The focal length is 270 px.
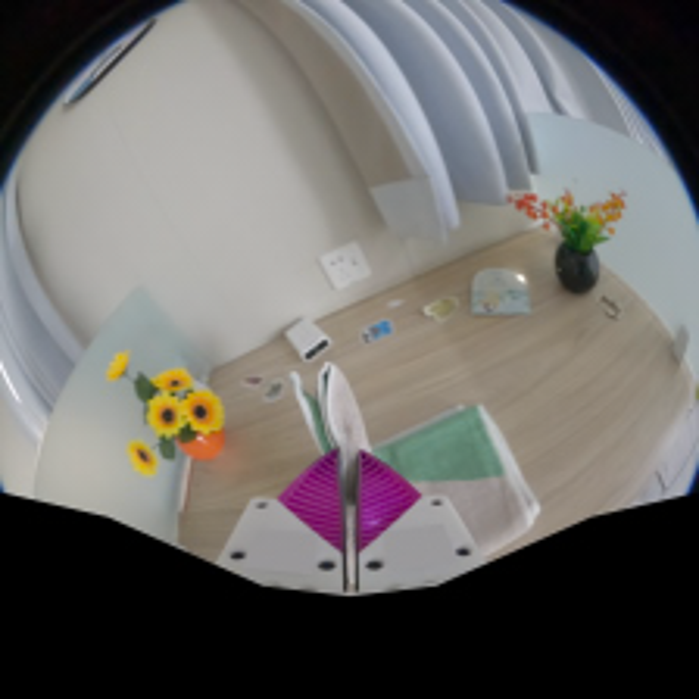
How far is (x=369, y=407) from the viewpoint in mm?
413

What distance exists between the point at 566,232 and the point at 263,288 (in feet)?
2.039

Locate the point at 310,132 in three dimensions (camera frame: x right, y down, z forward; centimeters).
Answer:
(-7.2, -39.3, 37.5)

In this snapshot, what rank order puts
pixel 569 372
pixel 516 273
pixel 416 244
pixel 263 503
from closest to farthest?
1. pixel 263 503
2. pixel 569 372
3. pixel 516 273
4. pixel 416 244

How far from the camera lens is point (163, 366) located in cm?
51.9

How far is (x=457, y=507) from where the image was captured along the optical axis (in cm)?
24.6

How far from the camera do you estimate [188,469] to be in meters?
0.462

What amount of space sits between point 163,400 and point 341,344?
0.348m

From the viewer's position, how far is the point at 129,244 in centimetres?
42.6

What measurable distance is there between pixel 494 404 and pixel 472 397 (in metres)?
0.034

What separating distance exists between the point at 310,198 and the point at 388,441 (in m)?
0.446

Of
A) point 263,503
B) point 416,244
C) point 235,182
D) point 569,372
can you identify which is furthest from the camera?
point 416,244

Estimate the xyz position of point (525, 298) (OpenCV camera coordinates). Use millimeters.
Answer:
(321, -92, 418)

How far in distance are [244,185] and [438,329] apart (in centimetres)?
45.1

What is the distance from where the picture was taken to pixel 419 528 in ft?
0.252

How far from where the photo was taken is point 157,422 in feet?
1.047

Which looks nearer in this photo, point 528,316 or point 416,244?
point 528,316

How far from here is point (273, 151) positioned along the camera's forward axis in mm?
388

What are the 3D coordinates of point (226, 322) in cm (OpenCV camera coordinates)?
(-29.8, -6.2, 61.0)

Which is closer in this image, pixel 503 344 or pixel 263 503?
pixel 263 503

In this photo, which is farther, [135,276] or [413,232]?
[135,276]

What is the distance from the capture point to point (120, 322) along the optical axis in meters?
0.412

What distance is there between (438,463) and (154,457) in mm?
412
